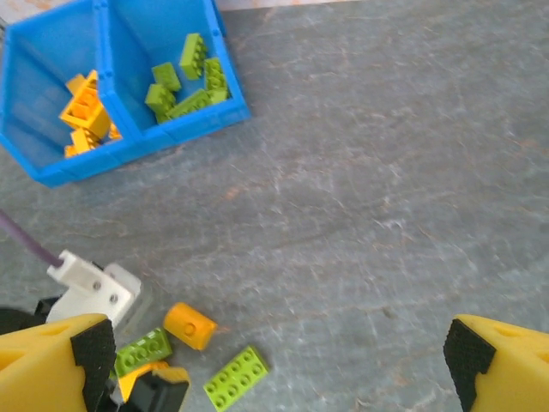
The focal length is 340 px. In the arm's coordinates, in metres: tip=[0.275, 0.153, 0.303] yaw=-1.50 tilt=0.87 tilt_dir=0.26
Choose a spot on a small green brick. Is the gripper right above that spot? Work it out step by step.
Small green brick: pixel (246, 369)
Spot straight below the gripper: (337, 340)
Offset right in the image ≈ -0.092 m
Offset up in the image ≈ -0.028 m
Image right, in the arm's axes = (cos(yaw), sin(yaw)) = (cos(-1.50), sin(-1.50)) = (0.071, -0.997)
Image up, in the arm's axes = (-sin(yaw), cos(yaw)) = (0.997, 0.071)
Move = offset right · image right + offset up · image up = -0.092 · (0.071, -0.997) + (-0.028) · (0.997, 0.071) = (-0.034, 0.090) m
Goal = tip + move = (0.275, 0.153) + (-0.034, 0.090) = (0.241, 0.243) m
Distance to move = √((-0.034)² + 0.090²) = 0.096 m
Lined up (within 0.02 m)? 0.096 ≥ 0.02, so no
